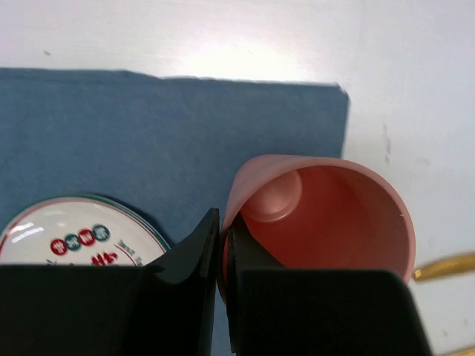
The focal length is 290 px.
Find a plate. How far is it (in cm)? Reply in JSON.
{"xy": [84, 229], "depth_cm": 28.4}
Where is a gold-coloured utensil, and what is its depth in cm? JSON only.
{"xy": [462, 263], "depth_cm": 26.6}
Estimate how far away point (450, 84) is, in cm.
24.0
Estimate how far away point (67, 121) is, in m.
0.267
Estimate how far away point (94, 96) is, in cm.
26.1
